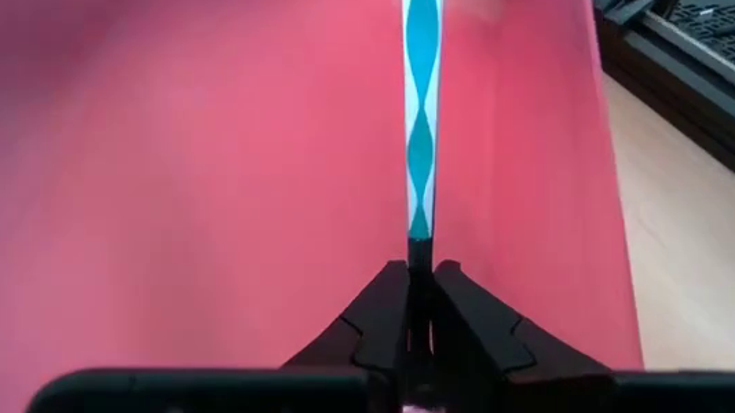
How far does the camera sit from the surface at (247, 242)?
0.167 m
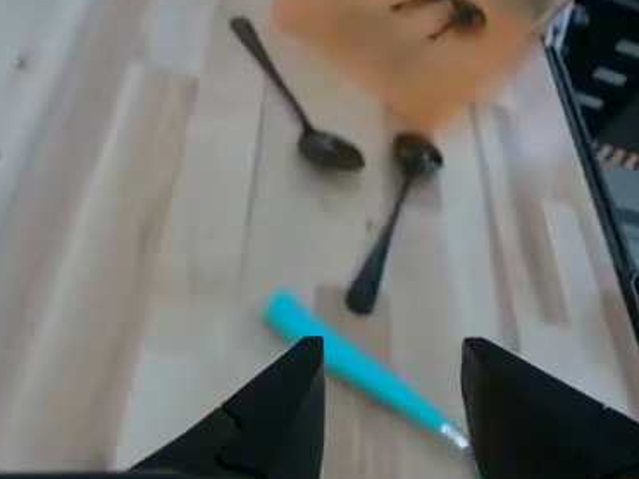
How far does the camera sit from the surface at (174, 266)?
0.300 m
